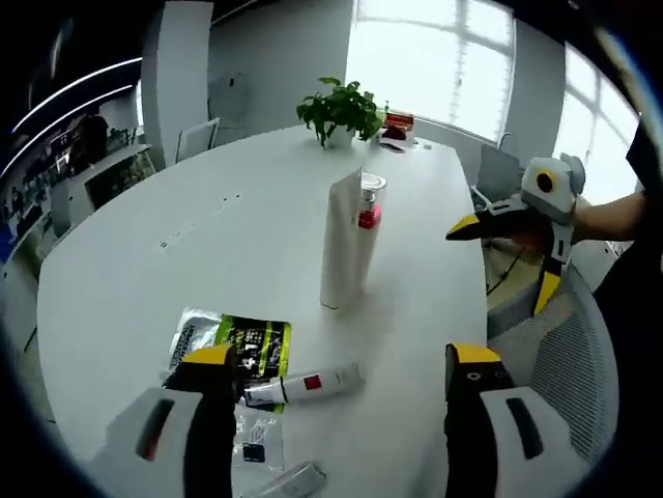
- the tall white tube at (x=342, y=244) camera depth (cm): 19.5
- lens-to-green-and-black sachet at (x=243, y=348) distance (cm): 23.0
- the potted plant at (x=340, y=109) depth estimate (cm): 76.5
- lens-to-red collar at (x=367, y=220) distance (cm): 23.4
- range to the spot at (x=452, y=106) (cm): 169.0
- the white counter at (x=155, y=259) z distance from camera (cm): 31.9
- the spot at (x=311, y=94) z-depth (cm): 213.0
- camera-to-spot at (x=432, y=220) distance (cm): 50.6
